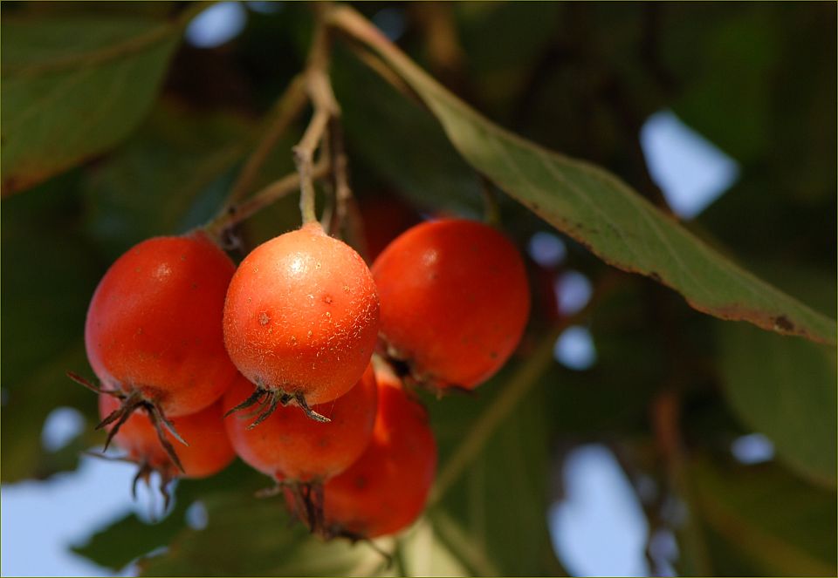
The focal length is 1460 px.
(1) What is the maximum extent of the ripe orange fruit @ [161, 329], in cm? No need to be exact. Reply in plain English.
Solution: Roughly 2 cm at its longest.
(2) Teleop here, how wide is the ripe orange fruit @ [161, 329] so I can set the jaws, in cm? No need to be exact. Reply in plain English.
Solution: I'd estimate 1 cm.
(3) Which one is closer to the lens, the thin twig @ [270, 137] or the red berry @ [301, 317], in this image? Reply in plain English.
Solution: The closer one is the red berry.
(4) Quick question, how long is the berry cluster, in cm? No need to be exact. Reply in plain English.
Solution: 4 cm.
